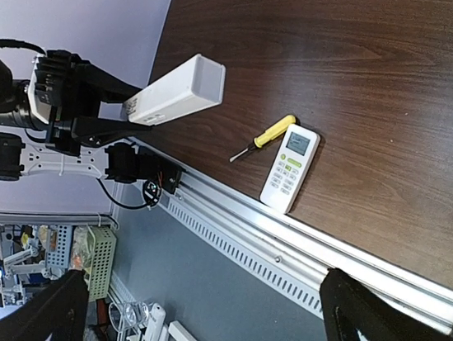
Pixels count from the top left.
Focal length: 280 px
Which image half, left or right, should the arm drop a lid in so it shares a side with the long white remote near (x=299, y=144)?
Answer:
Right.
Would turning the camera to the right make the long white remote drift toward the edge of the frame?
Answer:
No.
